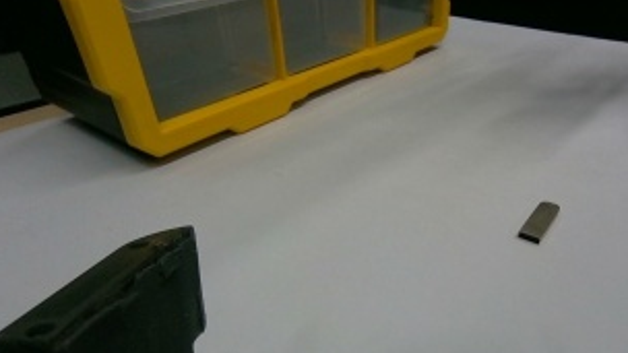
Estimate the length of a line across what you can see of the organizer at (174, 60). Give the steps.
Physical size ≈ 30.9 cm
Edge pixels: (32, 69), (391, 69)
Size in the image = 391 − 32 = 359 px
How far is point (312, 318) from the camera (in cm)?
19.8
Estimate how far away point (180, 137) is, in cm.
30.9
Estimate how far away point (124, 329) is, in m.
0.068
